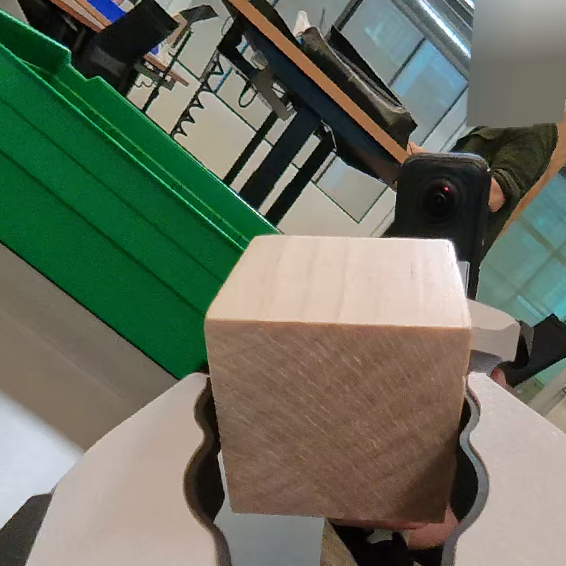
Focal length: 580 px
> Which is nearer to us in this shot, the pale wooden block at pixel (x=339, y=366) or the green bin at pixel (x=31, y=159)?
pale wooden block
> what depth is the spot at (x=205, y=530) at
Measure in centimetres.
8
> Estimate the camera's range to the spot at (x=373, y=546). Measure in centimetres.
25
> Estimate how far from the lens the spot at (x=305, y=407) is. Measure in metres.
0.11
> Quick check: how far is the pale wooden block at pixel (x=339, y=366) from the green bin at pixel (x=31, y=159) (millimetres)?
340
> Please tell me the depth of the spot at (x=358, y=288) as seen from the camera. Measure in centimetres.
12
